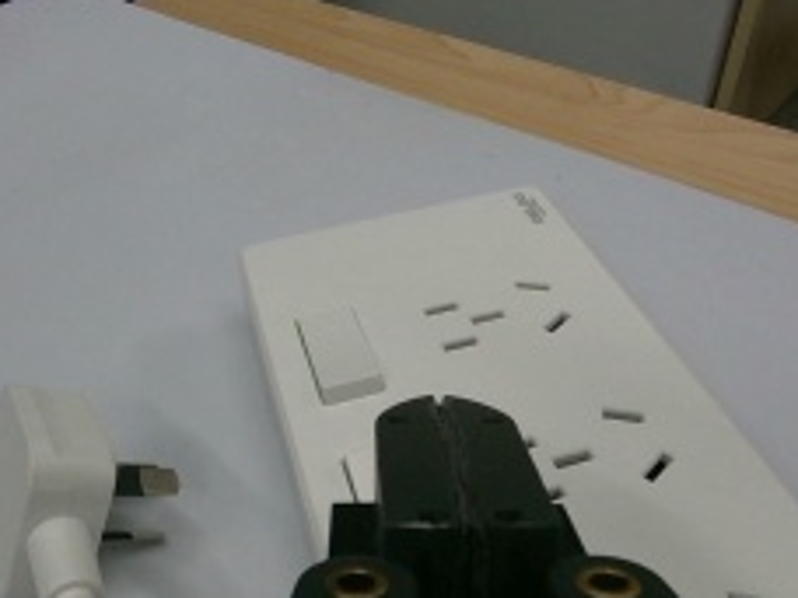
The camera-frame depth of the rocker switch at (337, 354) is 17 cm.
